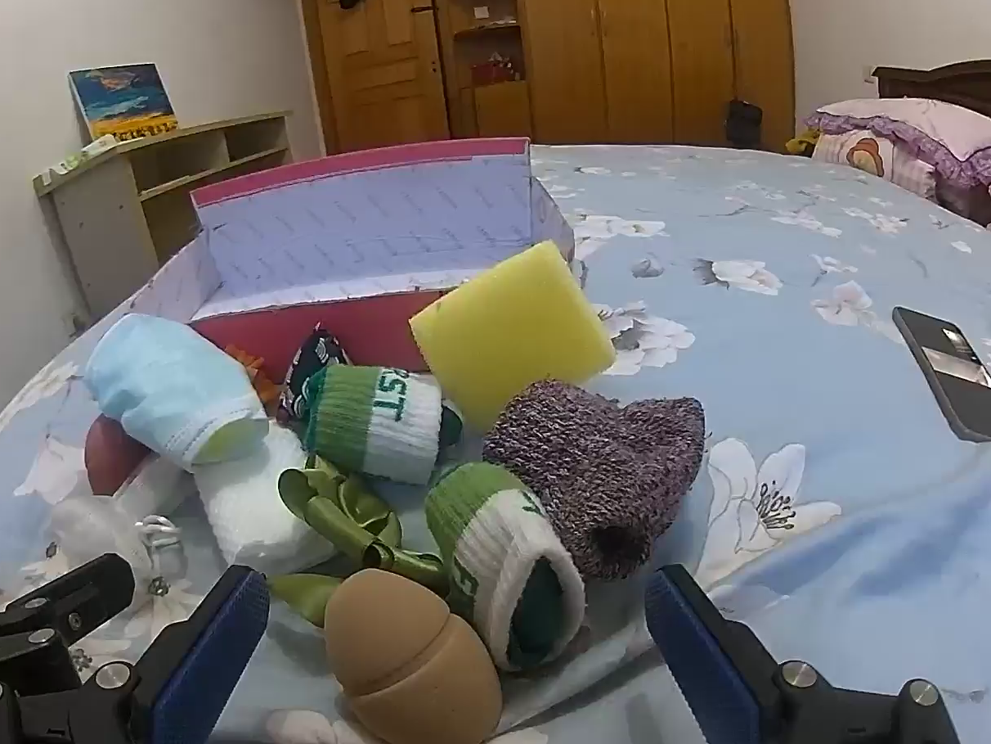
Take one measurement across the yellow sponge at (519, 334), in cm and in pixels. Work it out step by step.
Real size ≈ 6.7 cm
Opposite edges: (439, 382), (584, 297)
Apparent size = √((584 - 439)² + (382 - 297)²) = 168 px
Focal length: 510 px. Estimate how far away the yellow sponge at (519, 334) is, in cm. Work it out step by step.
Depth = focal length × real size / apparent size = 510 × 6.7 / 168 = 20.3 cm
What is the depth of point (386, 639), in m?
0.12
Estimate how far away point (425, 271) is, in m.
0.35
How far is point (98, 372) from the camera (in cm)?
20.9
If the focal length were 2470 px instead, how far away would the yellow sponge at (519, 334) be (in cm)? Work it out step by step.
Depth = focal length × real size / apparent size = 2470 × 6.7 / 168 = 98.5 cm
